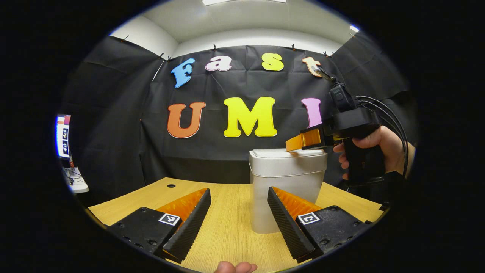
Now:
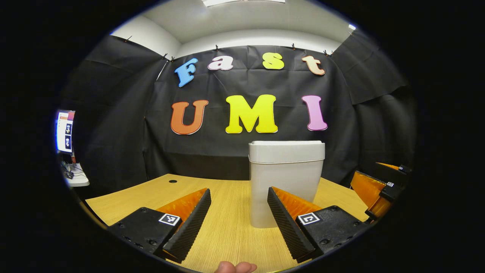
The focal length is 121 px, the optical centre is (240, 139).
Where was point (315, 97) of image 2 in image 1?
[315, 100]
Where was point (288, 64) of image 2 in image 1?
[288, 65]
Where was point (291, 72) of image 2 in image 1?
[290, 74]
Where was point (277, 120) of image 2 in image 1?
[276, 123]
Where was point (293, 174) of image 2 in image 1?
[296, 185]
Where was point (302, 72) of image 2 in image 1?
[302, 74]
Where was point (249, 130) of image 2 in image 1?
[248, 134]
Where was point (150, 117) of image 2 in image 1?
[146, 120]
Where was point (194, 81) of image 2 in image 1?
[191, 82]
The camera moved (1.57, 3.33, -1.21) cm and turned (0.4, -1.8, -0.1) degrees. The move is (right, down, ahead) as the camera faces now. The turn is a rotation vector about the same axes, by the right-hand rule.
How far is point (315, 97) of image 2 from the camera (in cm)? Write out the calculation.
In image 1: (315, 100)
Lens distortion: too large to triangulate
Depth ≈ 76.1 cm
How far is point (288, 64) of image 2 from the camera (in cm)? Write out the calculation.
In image 1: (288, 65)
Lens distortion: too large to triangulate
Depth ≈ 85.5 cm
